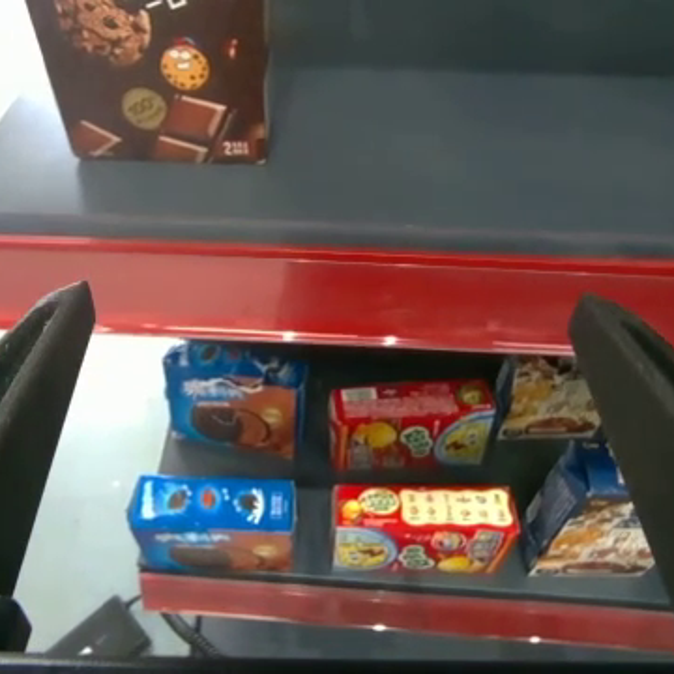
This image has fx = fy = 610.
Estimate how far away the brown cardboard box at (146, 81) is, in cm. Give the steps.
Actual span ≈ 8.8 cm
Edges: (51, 81), (264, 81)
Span in pixels = 264 - 51 = 213 px
Distance from the camera = focal length · actual span / span in pixels = 610 · 8.8 / 213 = 25.2 cm
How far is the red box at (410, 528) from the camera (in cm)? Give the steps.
Actual span ≈ 14.6 cm
Edges: (333, 527), (516, 530)
Span in pixels = √((516 - 333)² + (530 - 527)²) = 183 px
Distance from the camera = focal length · actual span / span in pixels = 610 · 14.6 / 183 = 48.7 cm
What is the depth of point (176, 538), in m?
0.502
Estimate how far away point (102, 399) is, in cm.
128.6
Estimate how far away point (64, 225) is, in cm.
25.0
